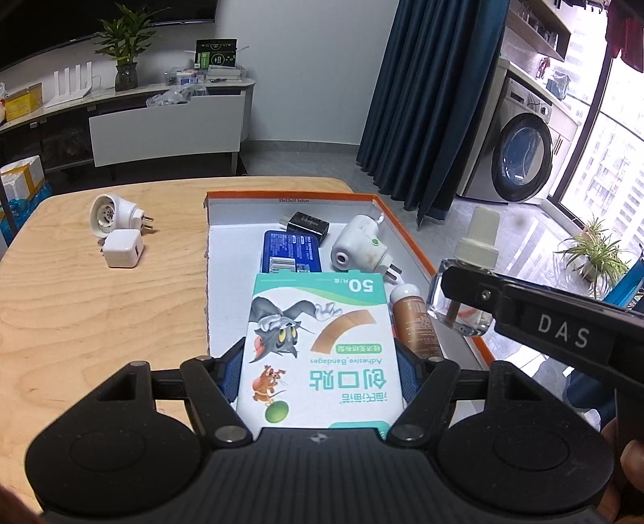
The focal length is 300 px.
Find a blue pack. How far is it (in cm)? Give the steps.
Position in the image: (291, 251)
Edge pixels: (263, 251), (318, 251)
Size in the image = 318 - 263 = 55 px
True size ≈ 5.7 cm
Distance from the camera = focal length × true size / size in the image = 300 × 5.7 / 55 = 31.1 cm
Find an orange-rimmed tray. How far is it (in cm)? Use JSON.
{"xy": [407, 238], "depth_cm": 35.3}
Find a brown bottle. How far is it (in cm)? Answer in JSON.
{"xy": [414, 322], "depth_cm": 27.8}
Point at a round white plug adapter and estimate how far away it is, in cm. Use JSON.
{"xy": [114, 215], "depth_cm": 28.8}
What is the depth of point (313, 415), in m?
0.108
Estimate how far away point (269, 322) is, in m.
0.137
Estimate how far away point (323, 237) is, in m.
0.369
